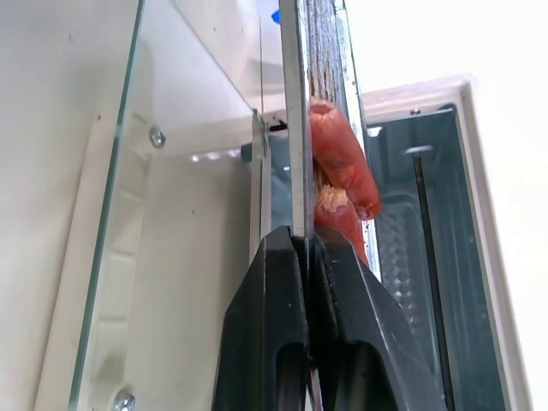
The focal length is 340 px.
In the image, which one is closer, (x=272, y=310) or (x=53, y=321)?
(x=272, y=310)

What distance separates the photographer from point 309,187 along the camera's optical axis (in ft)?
0.273

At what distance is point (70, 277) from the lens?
0.163m

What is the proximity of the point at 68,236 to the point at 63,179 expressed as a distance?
0.029m

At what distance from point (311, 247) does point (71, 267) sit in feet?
0.457

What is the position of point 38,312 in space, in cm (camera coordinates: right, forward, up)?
(-10.3, 14.9, -4.8)

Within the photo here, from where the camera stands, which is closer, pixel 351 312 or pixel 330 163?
pixel 351 312

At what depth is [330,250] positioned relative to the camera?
2.82 inches

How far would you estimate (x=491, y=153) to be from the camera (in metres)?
0.233

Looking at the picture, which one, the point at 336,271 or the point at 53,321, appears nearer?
the point at 336,271

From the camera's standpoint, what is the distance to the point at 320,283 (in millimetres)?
68

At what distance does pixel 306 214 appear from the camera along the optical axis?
0.080 metres

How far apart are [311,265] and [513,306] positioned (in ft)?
0.628

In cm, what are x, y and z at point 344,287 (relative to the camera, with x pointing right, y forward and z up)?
(1.4, 6.3, -1.5)

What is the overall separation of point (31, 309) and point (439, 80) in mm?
298

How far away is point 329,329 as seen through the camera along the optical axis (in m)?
0.061

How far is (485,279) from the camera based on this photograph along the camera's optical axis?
21.9cm

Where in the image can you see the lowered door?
[163,223]
